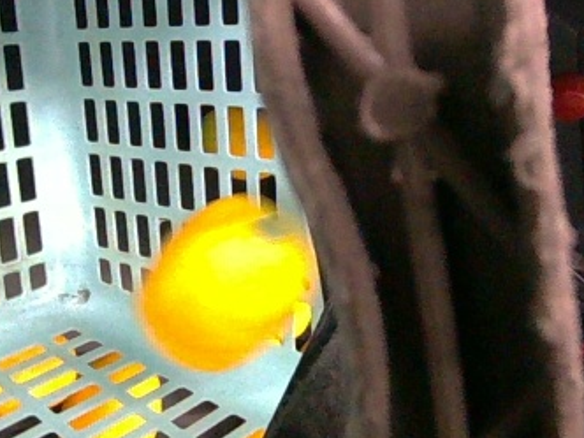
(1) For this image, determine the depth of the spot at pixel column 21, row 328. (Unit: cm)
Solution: It's roughly 34.7 cm from the lens.
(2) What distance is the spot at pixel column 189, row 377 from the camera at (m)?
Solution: It's about 0.323 m away.
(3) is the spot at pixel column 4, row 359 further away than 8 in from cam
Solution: yes
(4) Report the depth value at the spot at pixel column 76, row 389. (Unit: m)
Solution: 0.317 m.
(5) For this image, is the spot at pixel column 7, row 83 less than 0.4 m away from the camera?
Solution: yes
